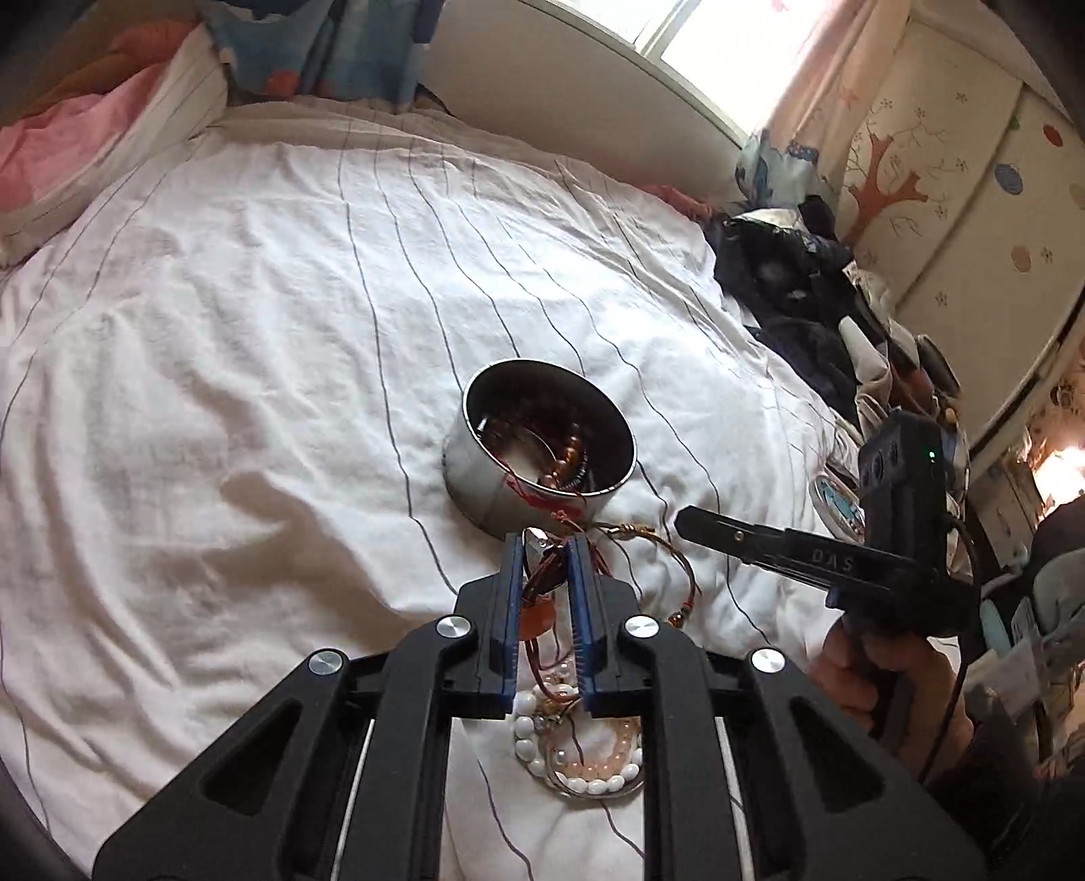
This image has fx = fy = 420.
- 3D distance between the bedsheet at (x=243, y=353) and the metal tin at (x=502, y=503) (centimetres): 15.5
- the metal tin at (x=502, y=503) physical width (centimetres): 8.8
